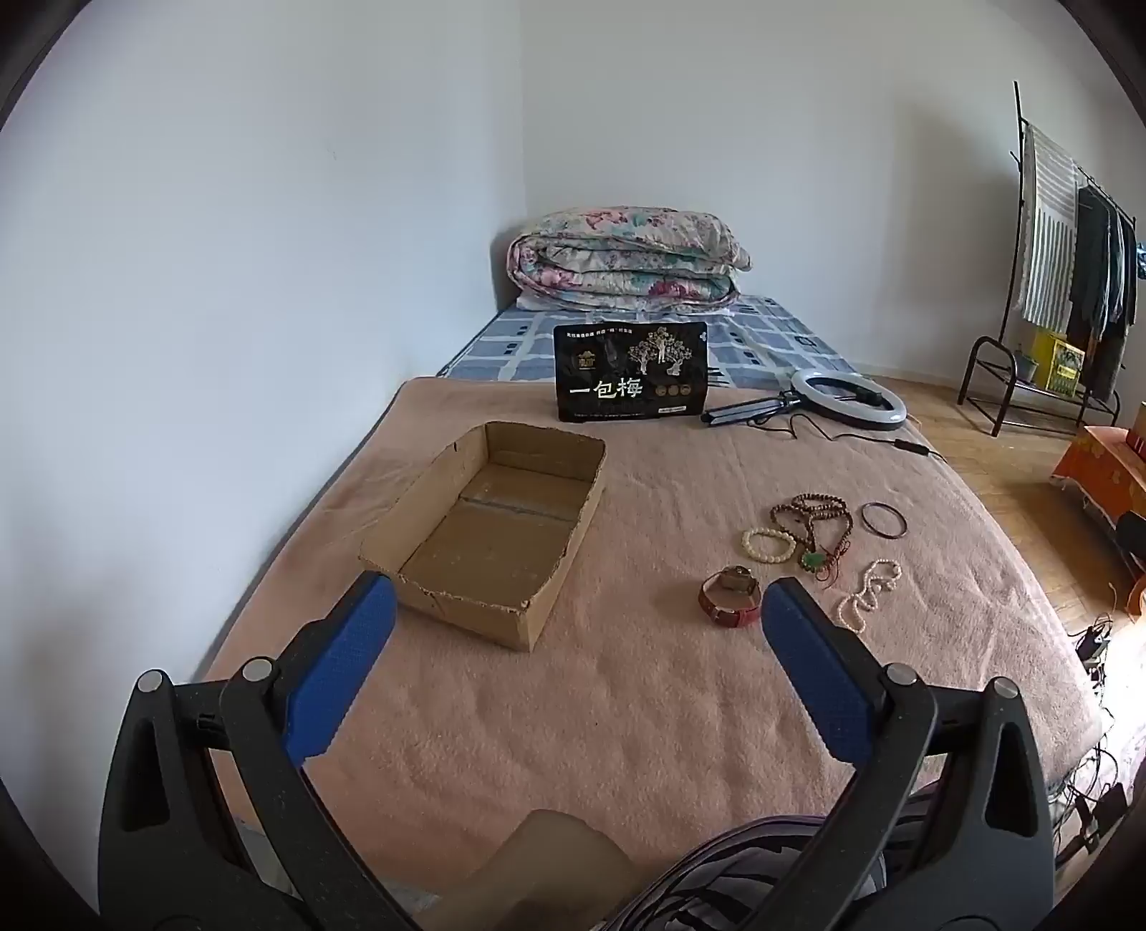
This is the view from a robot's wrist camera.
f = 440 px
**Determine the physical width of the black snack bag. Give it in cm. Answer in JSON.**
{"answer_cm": 14.6}

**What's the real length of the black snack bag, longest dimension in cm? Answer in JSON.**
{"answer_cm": 23.5}

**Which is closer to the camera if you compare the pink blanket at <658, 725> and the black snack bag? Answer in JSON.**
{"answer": "pink blanket"}

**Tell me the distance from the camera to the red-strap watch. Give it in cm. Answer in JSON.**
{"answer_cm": 38.6}

